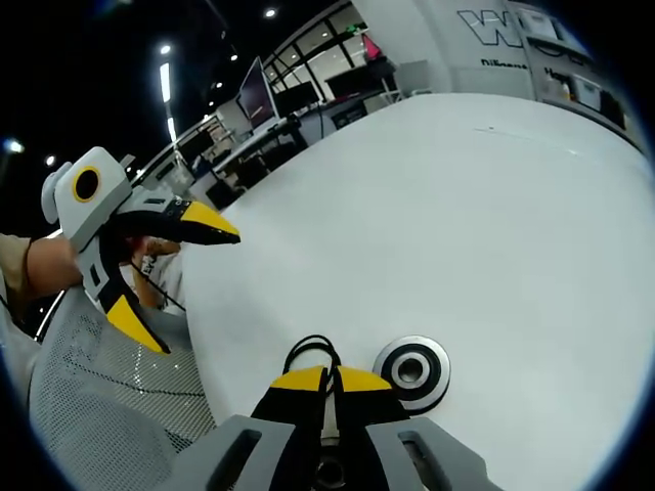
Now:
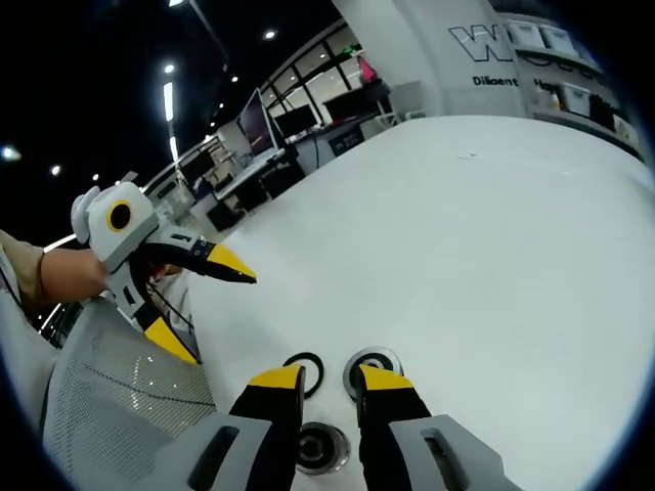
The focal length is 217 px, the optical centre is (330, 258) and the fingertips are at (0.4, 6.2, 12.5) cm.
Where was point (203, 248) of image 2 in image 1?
[177, 207]
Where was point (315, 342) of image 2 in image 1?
[322, 325]
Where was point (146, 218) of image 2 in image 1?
[117, 185]
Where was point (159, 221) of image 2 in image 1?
[133, 189]
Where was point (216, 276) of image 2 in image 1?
[195, 241]
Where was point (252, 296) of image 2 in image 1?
[246, 273]
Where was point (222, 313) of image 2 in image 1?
[213, 293]
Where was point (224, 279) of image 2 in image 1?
[204, 243]
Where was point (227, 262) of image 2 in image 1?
[204, 219]
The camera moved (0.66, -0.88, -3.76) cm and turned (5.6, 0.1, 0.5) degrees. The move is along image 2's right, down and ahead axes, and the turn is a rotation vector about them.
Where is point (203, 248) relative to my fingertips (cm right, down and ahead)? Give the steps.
In image 1: (177, 207)
Lens distortion: too large to triangulate
Depth by eye ≈ 17.4 cm
Right of the camera ≈ -11.7 cm
Down from the camera ≈ -0.9 cm
Offset = (right, down, depth) - fingertips = (-11.7, -0.9, 17.4) - (0.4, 6.2, 12.5) = (-12.1, -7.1, 4.9) cm
Is that point where the fingertips would close? no
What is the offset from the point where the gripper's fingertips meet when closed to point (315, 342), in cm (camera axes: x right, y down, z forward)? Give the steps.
In image 1: (322, 325)
Lens distortion: too large to triangulate
Depth by eye ≈ 19.3 cm
Right of the camera ≈ -1.4 cm
Down from the camera ≈ 7.9 cm
Offset = (right, down, depth) - fingertips = (-1.4, 7.9, 19.3) - (0.4, 6.2, 12.5) = (-1.8, 1.7, 6.8) cm
Is that point where the fingertips would close? no
